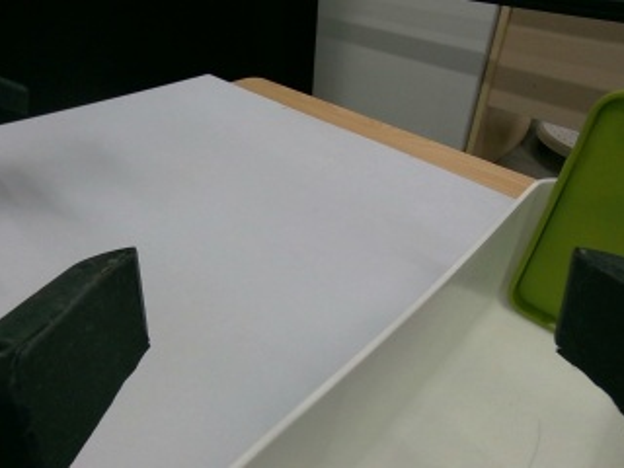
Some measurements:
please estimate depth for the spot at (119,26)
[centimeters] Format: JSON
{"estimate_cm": 111.7}
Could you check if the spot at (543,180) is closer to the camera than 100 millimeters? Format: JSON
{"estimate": false}
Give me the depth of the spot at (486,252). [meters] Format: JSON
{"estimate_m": 0.224}
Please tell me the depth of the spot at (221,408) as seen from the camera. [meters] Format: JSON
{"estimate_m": 0.236}
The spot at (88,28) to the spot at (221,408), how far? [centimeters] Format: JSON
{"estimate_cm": 115.3}
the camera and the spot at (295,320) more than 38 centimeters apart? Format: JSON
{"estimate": false}
